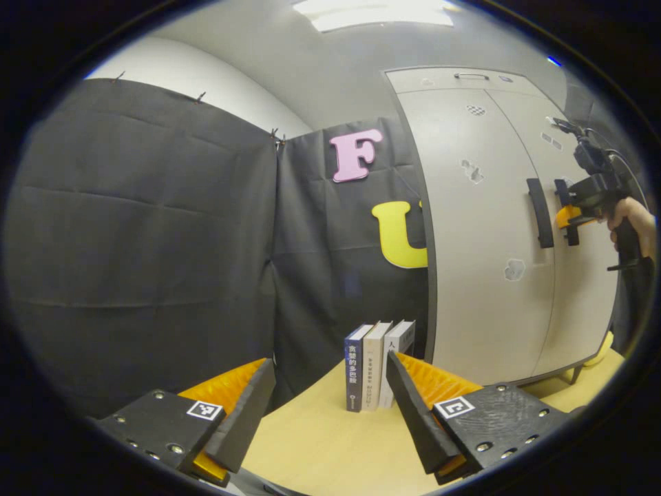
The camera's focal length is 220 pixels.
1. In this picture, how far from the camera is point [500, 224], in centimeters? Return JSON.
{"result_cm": 34}
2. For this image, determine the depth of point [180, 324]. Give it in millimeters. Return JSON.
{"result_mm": 615}
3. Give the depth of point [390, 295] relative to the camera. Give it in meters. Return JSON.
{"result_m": 0.96}
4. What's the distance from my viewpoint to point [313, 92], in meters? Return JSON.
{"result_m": 1.78}
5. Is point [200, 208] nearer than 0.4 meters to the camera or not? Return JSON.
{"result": false}
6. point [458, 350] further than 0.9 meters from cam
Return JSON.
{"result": false}
